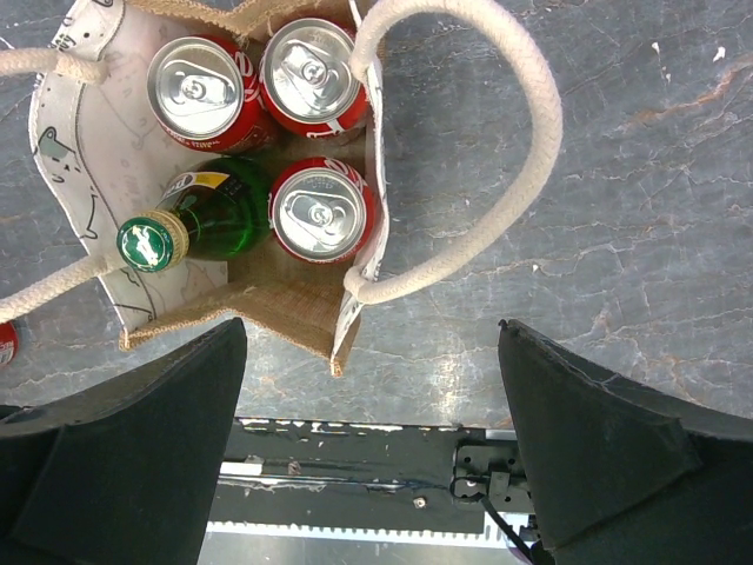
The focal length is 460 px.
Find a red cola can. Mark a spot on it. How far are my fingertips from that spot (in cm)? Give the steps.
Where the fingertips would meet: pixel (370, 336), depth: about 14.9 cm
Red cola can: pixel (202, 79), depth: about 25.0 cm
Forward = object depth - fingertip depth = 25.0 - 14.9 = 10.1 cm
Right of the fingertips: about -9.3 cm
Down from the fingertips: about -12.9 cm
Distance = sqrt(forward^2 + right^2 + down^2) = sqrt(10.1^2 + (-9.3)^2 + (-12.9)^2) = 18.8 cm
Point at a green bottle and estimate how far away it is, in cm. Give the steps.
Location: (210, 217)
Opposite edges: (176, 177), (217, 260)
Apparent size = sqrt((217 - 176)^2 + (260 - 177)^2) = 93 px
Real size: about 5.1 cm
Depth = focal length * real size / apparent size = 460 * 5.1 / 93 = 25.2 cm
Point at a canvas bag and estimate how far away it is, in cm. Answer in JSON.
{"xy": [106, 158], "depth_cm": 27.9}
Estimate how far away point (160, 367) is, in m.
0.10
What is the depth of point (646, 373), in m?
0.40
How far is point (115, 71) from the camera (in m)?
0.26
